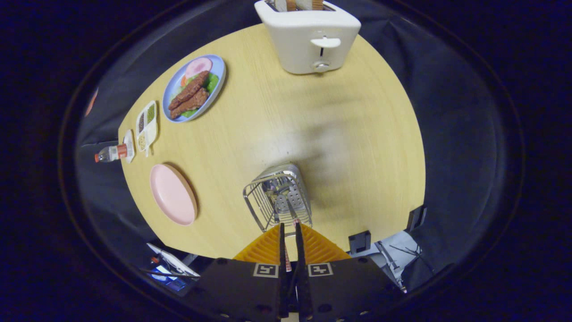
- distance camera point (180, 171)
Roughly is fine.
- 299 mm from the camera.
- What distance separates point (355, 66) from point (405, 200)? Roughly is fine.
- Close to 383 mm.
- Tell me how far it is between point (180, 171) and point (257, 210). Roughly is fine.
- Best guess: 236 mm.
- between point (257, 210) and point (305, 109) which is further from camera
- Point (257, 210) sits farther back.
